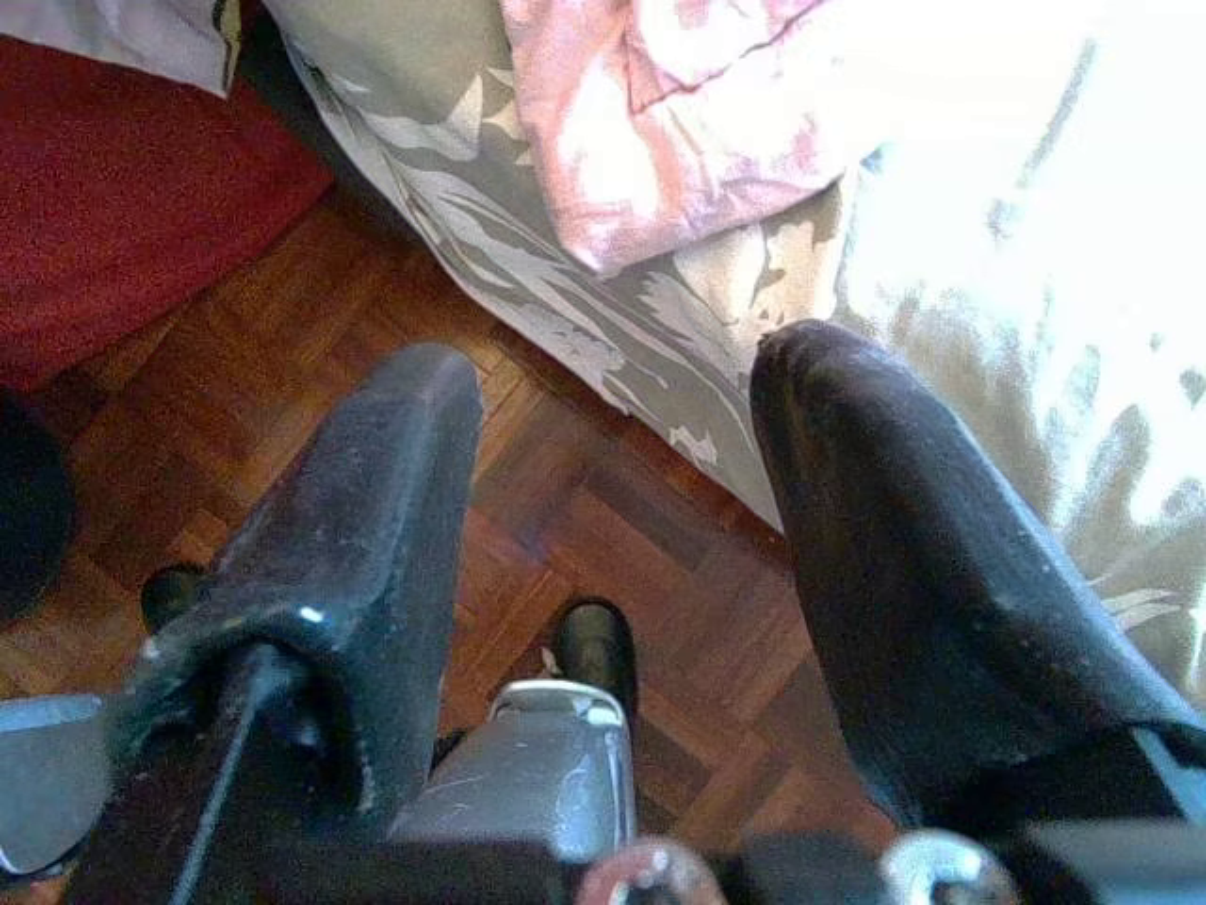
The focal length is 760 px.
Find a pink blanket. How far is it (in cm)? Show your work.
Position in the image: (681, 121)
Endpoints: (531, 140), (864, 87)
Size in pixels = √((864 - 531)² + (140 - 87)²) = 337 px
True size ≈ 11.0 cm
Depth = focal length × true size / size in pixels = 760 × 11.0 / 337 = 24.8 cm
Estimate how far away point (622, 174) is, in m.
0.250
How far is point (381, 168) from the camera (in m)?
0.418
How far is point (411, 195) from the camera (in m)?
0.408
